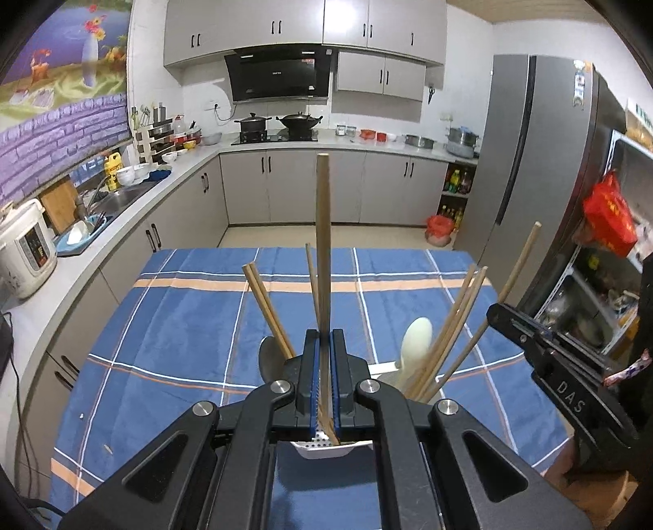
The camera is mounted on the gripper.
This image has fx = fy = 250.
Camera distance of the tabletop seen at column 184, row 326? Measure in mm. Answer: The tabletop seen at column 184, row 326 sits about 374 millimeters away.
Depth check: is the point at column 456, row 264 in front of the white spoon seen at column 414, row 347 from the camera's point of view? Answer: no
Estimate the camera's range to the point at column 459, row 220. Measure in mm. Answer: It's about 2266 millimeters away.
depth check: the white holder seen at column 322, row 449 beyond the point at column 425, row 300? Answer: no
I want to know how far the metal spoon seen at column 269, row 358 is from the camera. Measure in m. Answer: Somewhere near 0.197 meters.
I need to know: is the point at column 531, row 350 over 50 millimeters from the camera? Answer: yes
